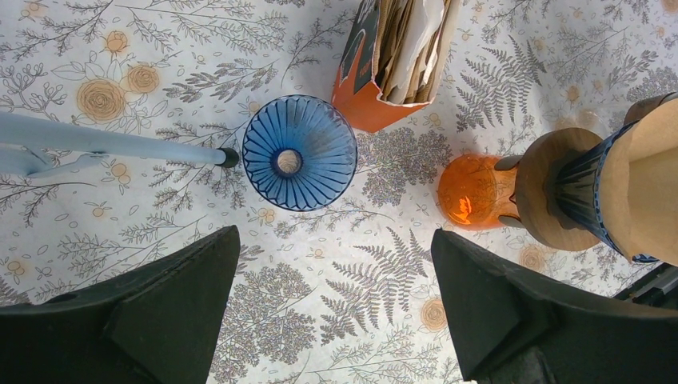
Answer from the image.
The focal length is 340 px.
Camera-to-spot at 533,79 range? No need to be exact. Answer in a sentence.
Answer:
It's 0.44m away.
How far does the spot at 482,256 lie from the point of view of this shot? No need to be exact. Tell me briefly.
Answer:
0.11m or so.
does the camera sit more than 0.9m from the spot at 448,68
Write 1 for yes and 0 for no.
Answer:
0
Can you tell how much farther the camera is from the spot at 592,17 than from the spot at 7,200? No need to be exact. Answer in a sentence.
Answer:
The spot at 592,17 sits 0.17m further back.
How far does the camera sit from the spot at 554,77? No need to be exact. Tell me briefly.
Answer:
0.45m.
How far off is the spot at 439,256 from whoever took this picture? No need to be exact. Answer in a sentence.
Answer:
It's about 0.14m away.
